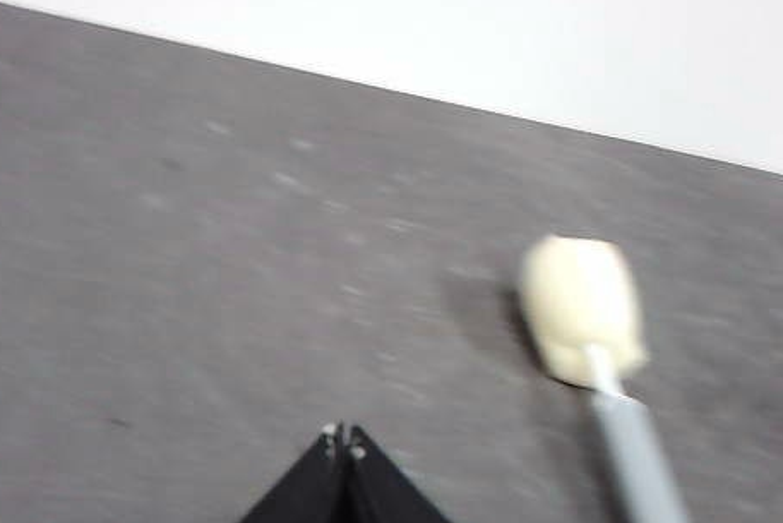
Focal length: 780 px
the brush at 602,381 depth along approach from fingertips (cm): 22.6
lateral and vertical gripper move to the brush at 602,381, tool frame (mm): right 126 and down 100
